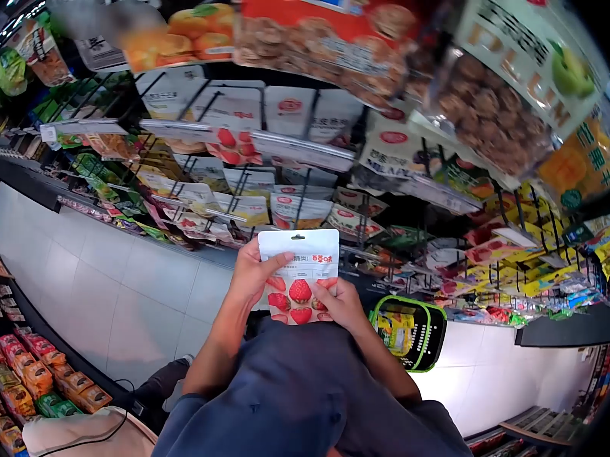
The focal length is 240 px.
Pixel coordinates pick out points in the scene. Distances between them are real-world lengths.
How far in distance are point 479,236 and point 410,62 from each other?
1.799 ft

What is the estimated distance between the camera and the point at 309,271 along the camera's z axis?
0.41 metres

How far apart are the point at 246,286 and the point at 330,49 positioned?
34.0cm

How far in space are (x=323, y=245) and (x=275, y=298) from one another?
0.475 ft

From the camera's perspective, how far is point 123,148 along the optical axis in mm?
415

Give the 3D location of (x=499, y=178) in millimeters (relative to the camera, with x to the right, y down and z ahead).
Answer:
(218, -55, 189)

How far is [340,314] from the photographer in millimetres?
397

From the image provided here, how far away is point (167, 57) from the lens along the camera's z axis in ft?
0.54

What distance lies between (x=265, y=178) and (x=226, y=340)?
1.372 feet

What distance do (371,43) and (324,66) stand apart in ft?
0.17

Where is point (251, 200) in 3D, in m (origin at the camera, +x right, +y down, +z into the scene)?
(-0.136, -0.072, 0.583)

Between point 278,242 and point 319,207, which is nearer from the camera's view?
point 278,242

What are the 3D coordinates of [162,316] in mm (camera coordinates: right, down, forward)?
(-943, 594, 1274)

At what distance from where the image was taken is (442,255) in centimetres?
62.4

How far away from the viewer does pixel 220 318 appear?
0.36 m

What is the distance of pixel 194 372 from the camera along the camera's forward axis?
323 millimetres

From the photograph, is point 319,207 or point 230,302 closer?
point 230,302

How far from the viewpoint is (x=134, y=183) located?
76.7 centimetres

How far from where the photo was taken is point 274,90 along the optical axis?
0.31 meters

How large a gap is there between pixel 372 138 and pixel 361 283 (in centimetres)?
82.7
